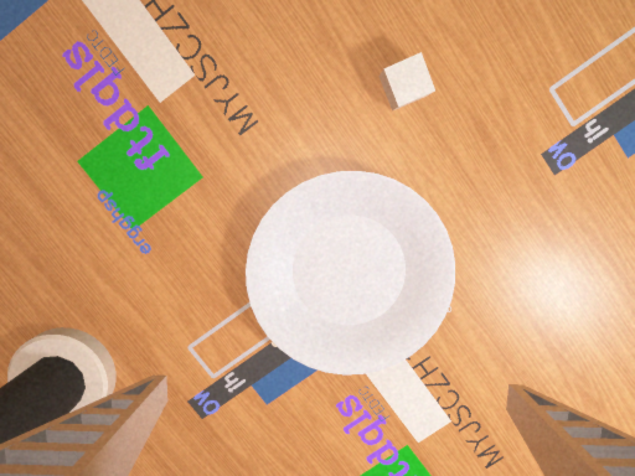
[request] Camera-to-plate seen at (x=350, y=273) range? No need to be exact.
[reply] 407 mm
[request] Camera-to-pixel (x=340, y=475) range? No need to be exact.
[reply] 444 mm
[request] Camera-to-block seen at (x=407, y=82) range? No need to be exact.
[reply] 354 mm
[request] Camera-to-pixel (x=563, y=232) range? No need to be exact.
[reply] 405 mm
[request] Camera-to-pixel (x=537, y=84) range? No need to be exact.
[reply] 384 mm
